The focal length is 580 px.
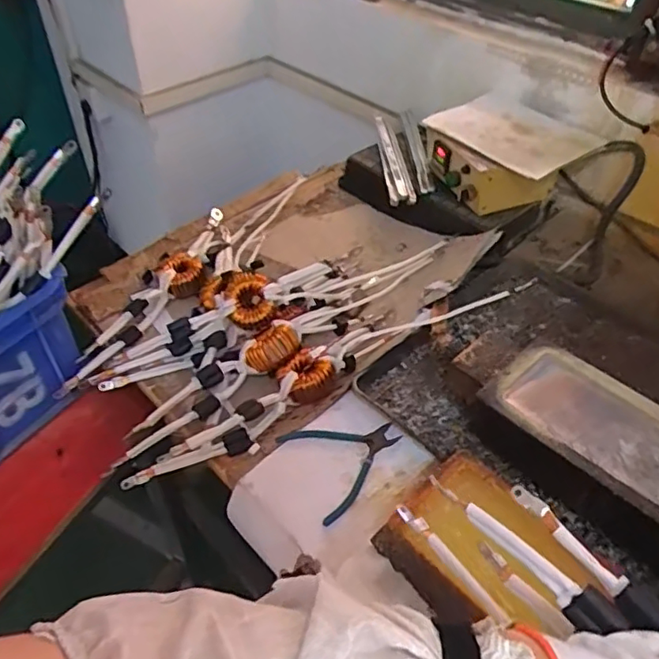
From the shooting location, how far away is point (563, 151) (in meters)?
0.94

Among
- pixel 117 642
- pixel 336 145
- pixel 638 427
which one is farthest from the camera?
pixel 336 145

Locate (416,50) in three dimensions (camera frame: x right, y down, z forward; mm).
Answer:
(205, -661, 1365)

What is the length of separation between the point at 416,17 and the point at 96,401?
105.7cm

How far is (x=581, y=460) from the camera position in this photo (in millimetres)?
610

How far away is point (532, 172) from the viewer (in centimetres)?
92.6

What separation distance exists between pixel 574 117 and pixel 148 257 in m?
0.80

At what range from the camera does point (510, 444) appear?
0.71 meters

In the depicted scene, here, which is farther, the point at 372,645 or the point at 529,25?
the point at 529,25

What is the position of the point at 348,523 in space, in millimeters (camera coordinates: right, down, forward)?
(22, 218, 646)

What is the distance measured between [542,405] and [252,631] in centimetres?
46.4

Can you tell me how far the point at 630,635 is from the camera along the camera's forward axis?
38.0 cm

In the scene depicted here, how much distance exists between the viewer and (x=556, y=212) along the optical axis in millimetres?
1093

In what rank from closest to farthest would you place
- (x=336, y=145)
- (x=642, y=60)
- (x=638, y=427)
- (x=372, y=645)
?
(x=372, y=645) < (x=638, y=427) < (x=642, y=60) < (x=336, y=145)

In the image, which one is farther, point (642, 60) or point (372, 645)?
point (642, 60)

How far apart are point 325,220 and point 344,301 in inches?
10.88

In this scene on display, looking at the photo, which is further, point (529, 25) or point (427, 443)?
point (529, 25)

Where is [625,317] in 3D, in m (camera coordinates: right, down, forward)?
(0.463, -0.019, 0.900)

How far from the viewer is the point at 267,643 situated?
12.11 inches

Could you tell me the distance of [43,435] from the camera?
0.80 meters

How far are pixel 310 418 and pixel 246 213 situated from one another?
1.653ft

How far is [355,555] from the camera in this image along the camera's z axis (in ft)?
2.03

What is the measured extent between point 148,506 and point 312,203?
2.425ft
